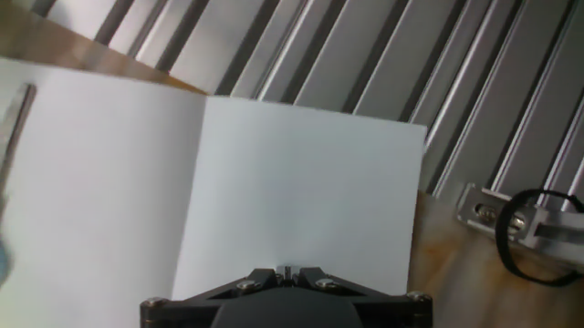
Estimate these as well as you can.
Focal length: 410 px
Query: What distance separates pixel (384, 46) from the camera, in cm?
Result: 28.8 cm or so.
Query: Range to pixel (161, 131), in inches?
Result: Its depth is about 10.2 in.
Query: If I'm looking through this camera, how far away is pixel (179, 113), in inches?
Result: Pixel (179, 113) sits about 10.3 in away.
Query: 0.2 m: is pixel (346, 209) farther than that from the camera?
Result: yes
